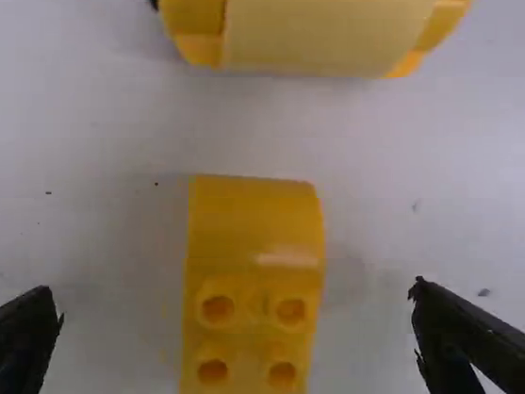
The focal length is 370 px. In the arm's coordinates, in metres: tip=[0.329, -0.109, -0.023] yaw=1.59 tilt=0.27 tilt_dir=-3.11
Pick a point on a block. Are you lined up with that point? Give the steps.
Block: pixel (254, 271)
Spot straight below the gripper: (236, 304)
Error right in the picture ≈ 0.004 m
Error up in the picture ≈ 0.016 m
Picture right, in the arm's axes = (cos(yaw), sin(yaw)) = (cos(1.59), sin(1.59)) = (-0.019, 1.000)
Picture up, in the arm's axes = (-sin(yaw), cos(yaw)) = (-1.000, -0.019)
Move = error right × picture right + error up × picture up = 0.004 × (-0.019, 1.000) + 0.016 × (-1.000, -0.019) = (-0.016, 0.004) m
Target = tip + move = (0.329, -0.109) + (-0.016, 0.004) = (0.313, -0.105) m
Length of the move = √((-0.016)² + 0.004²) = 0.016 m
Lined up (within 0.02 m)? 0.016 < 0.02, so yes
